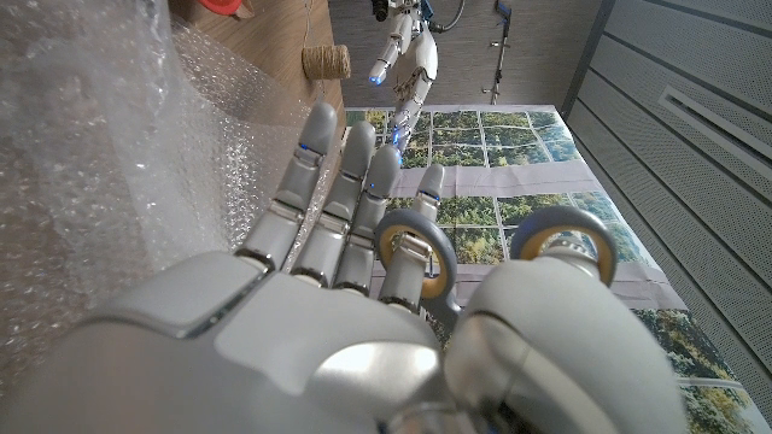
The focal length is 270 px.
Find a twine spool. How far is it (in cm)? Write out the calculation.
Location: (326, 58)
Edge pixels: (303, 62), (349, 62)
Size in the image = 349 - 303 = 46 px
True size: about 11.4 cm
Depth = focal length * true size / size in the image = 270 * 11.4 / 46 = 66.9 cm
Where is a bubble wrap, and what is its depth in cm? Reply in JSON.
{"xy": [148, 133], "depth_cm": 18.6}
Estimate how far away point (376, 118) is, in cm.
118.7
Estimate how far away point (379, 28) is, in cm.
184.0
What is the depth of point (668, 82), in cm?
129.2
